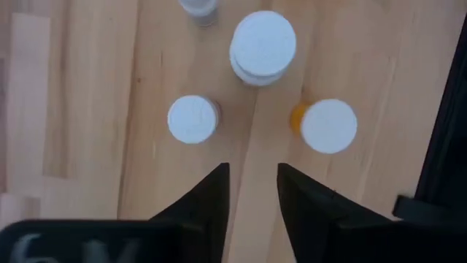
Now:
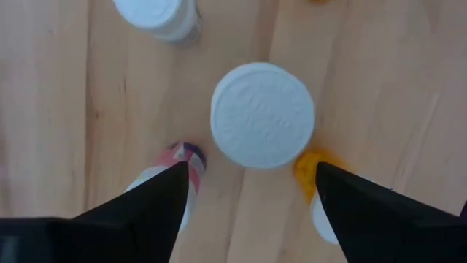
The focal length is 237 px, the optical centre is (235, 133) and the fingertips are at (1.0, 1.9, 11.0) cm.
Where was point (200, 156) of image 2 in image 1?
[219, 106]
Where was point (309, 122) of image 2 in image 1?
[293, 48]
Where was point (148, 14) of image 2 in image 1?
out of view
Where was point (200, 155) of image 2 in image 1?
[219, 105]
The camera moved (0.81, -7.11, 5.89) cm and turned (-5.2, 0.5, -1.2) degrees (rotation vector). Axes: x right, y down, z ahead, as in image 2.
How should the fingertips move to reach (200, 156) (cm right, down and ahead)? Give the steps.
In image 1: (219, 106)
Lens distortion: small
Without the rotation = (219, 106) rotated by (5.2, -0.5, 1.2) degrees = (217, 84)
Shift in y = 84 − 156 = -72 px
Pixels from centre = 84 − 133 = -49 px
Depth = (focal length × move down − pixels from centre × move ahead) / shift = (237 × (-7.11) − (-49) × 5.89) / (-72) = (-1685.07 − (-288.61)) / (-72) = -1396.46 / (-72) = 19.4 cm
Right of the camera = (x − centre x) × depth / focal length = (200 − 235) × 19.4 / 237 = -2.9 cm
Down from the camera = (y − centre y) × depth / focal length = (156 − 133) × 19.4 / 237 = 1.9 cm
Offset = (right, down, depth) − fingertips = (-2.9, 1.9, 19.4) − (1.0, 1.9, 11.0) = (-3.9, 0.0, 8.4) cm
Would closing now pinch that exact spot? no
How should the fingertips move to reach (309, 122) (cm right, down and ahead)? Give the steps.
In image 1: (293, 48)
Lens distortion: small
Without the rotation = (293, 48) rotated by (5.2, -0.5, 1.2) degrees = (295, 24)
Shift in y = 24 − 122 = -98 px
Pixels from centre = 24 − 133 = -109 px
Depth = (focal length × move down − pixels from centre × move ahead) / shift = (237 × (-7.11) − (-109) × 5.89) / (-98) = (-1685.07 − (-642.01)) / (-98) = -1043.06 / (-98) = 10.6 cm
Right of the camera = (x − centre x) × depth / focal length = (309 − 235) × 10.6 / 237 = 3.3 cm
Down from the camera = (y − centre y) × depth / focal length = (122 − 133) × 10.6 / 237 = -0.5 cm
Offset = (right, down, depth) − fingertips = (3.3, -0.5, 10.6) − (1.0, 1.9, 11.0) = (2.3, -2.4, -0.4) cm
Would closing now pinch that exact spot? no
